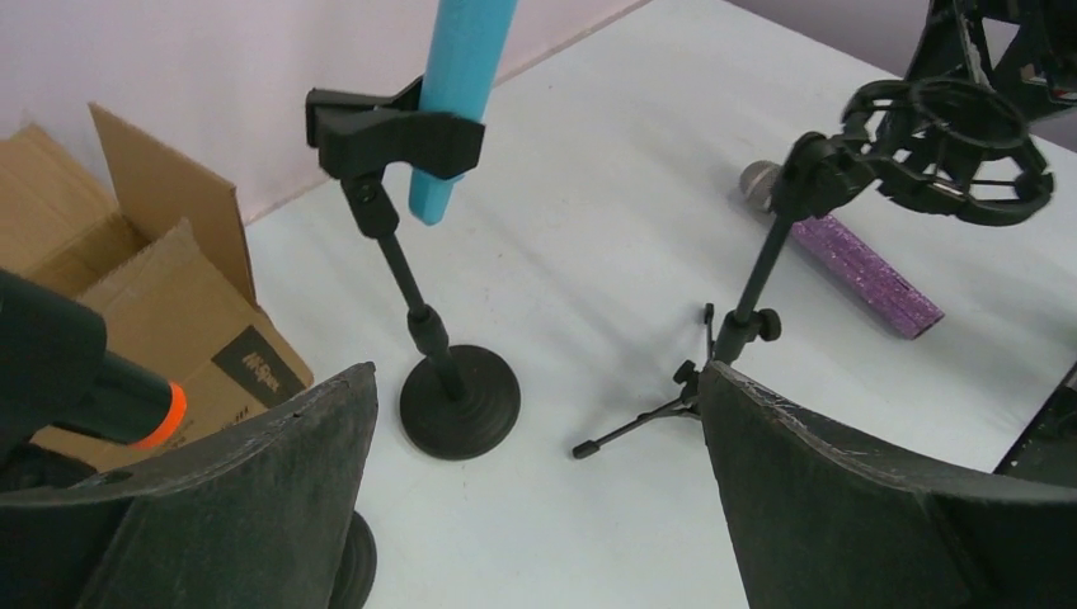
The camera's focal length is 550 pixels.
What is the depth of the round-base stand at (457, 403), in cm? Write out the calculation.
Physical size ≈ 10.8 cm
Edge pixels: (405, 429), (516, 376)
Size in pixels = √((516 - 405)² + (429 - 376)²) = 123 px
Depth = focal length · physical size / size in pixels = 550 · 10.8 / 123 = 48.3 cm
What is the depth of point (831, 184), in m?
0.23
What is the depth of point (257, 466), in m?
0.09
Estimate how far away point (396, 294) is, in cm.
57.6
